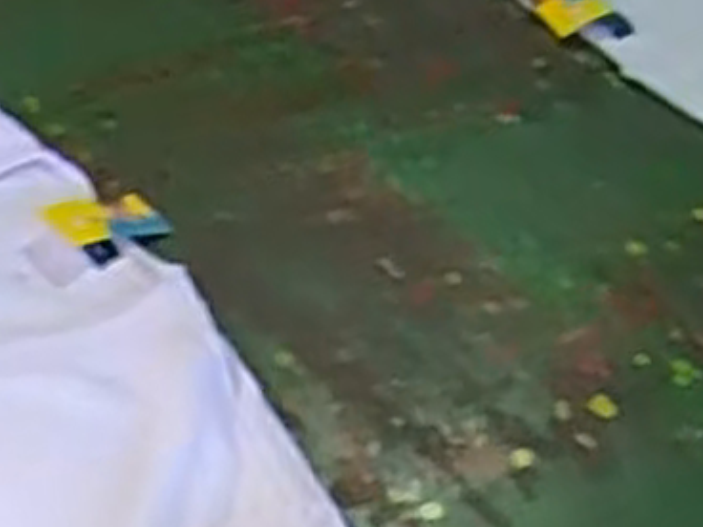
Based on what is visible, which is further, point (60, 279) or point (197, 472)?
point (60, 279)

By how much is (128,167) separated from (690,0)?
0.43 meters

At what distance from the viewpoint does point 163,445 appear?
69.1 centimetres

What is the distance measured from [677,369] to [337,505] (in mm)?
201

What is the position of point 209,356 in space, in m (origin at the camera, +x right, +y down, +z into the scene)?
(-0.070, 0.045, 0.727)

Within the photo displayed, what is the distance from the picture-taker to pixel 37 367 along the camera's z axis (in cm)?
72.3

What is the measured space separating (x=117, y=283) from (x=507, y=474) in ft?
0.73

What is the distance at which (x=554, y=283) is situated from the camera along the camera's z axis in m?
0.81

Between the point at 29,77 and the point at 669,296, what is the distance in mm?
413

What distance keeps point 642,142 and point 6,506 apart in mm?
456

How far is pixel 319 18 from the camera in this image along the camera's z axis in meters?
0.98

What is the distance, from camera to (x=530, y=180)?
87.6 centimetres

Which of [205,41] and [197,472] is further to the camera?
[205,41]

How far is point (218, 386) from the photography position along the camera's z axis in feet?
2.35

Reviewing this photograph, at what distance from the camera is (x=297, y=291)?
0.78 metres

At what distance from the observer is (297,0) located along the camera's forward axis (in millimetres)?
1000

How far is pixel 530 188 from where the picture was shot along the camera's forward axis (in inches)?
34.20

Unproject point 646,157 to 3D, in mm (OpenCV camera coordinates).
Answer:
(179, -65, 898)

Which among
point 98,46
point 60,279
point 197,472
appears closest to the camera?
point 197,472

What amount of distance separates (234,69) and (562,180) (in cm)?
22.1

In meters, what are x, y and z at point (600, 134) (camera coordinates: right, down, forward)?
(0.154, -0.080, 0.916)

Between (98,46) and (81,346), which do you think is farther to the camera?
(98,46)

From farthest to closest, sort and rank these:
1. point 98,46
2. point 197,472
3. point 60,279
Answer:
point 98,46 → point 60,279 → point 197,472
